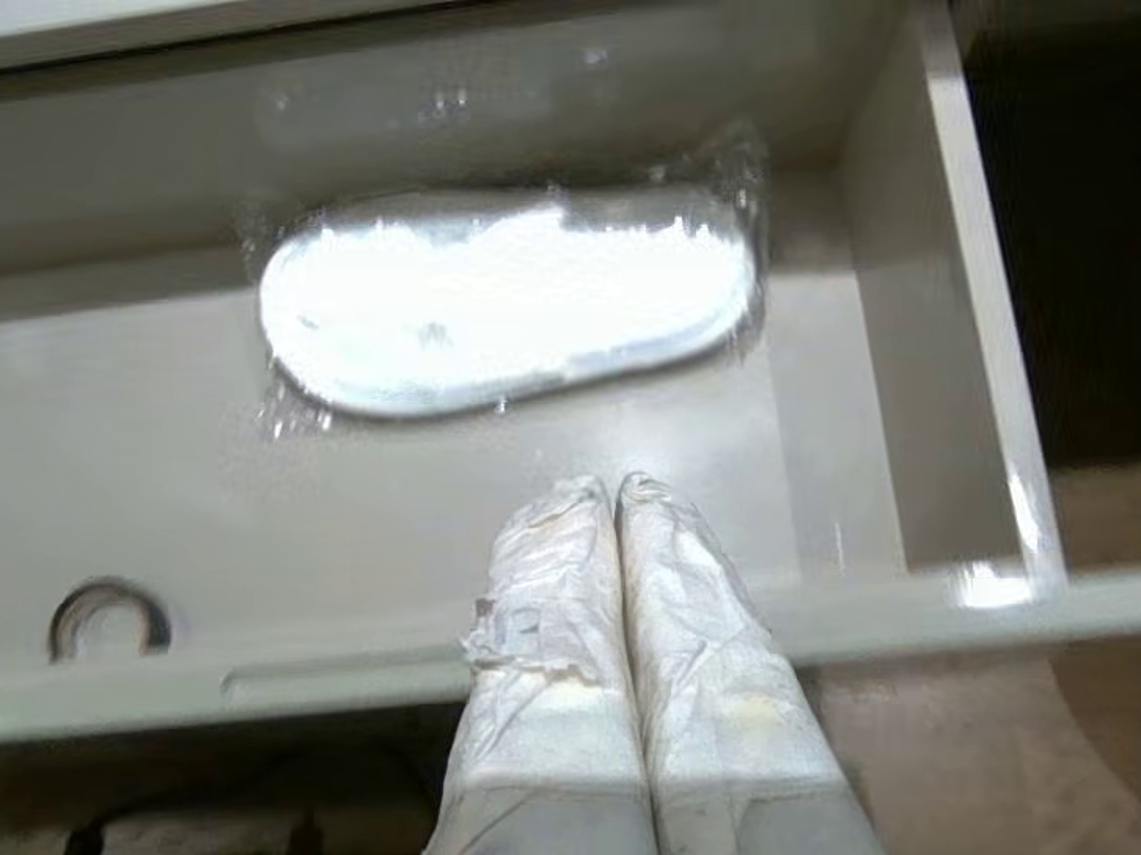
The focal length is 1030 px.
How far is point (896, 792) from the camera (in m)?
0.895
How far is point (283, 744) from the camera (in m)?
0.943
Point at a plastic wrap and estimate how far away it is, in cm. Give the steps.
Position in the image: (453, 296)
Edge pixels: (262, 327), (762, 245)
Apparent span = √((762 - 262)² + (327 - 245)²) = 507 px
Real span ≈ 27.9 cm
Depth = focal length × real span / apparent span = 1030 × 27.9 / 507 = 56.7 cm
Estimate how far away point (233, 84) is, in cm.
47.0
